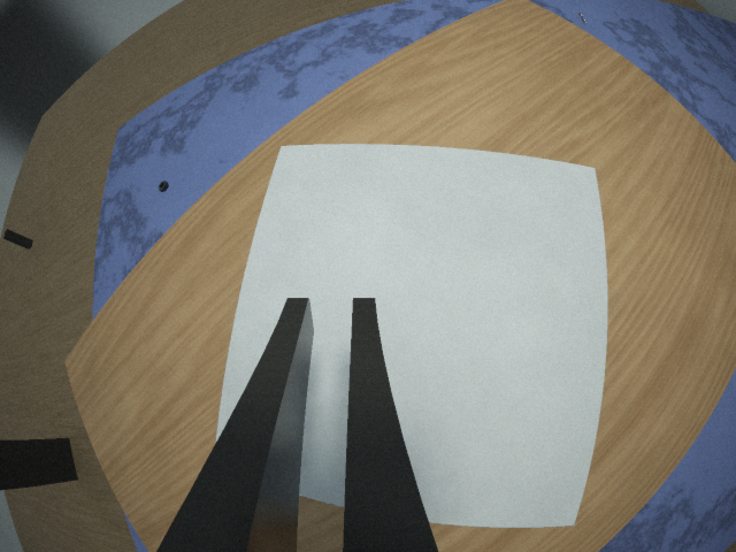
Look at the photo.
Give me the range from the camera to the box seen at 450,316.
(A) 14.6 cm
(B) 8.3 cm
A
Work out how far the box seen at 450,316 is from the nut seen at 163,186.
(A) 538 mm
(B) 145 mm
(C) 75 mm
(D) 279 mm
D
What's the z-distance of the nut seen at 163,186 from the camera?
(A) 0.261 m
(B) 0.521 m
A
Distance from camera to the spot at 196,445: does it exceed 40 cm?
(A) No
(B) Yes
A
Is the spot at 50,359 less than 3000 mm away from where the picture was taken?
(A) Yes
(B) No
A
